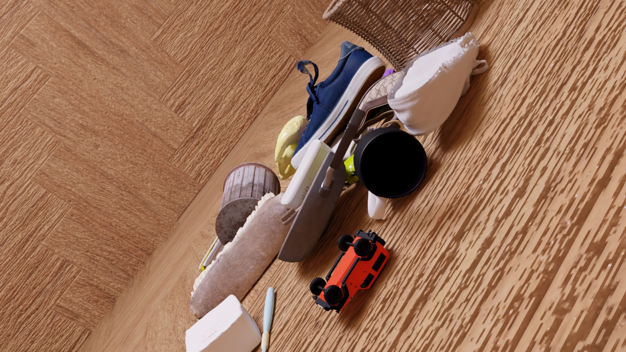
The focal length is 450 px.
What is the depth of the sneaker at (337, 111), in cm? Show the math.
Opposite edges: (370, 54), (292, 165)
Real size across the view ≈ 27.2 cm
Size in the image = √((370 - 292)² + (165 - 54)²) = 136 px
Depth = focal length · real size / size in the image = 450 · 27.2 / 136 = 90.0 cm
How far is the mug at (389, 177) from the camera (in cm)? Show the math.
Opposite edges: (380, 127), (379, 219)
Real size across the view ≈ 12.0 cm
Size in the image = √((380 - 379)² + (219 - 127)²) = 92 px
Depth = focal length · real size / size in the image = 450 · 12.0 / 92 = 58.7 cm
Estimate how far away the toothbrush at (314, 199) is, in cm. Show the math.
Opposite edges: (342, 162), (292, 228)
Real size across the view ≈ 14.4 cm
Size in the image = √((342 - 292)² + (228 - 162)²) = 83 px
Depth = focal length · real size / size in the image = 450 · 14.4 / 83 = 78.1 cm
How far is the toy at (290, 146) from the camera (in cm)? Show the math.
Opposite edges: (297, 115), (280, 179)
Real size across the view ≈ 14.9 cm
Size in the image = √((297 - 280)² + (179 - 115)²) = 66 px
Depth = focal length · real size / size in the image = 450 · 14.9 / 66 = 101.6 cm
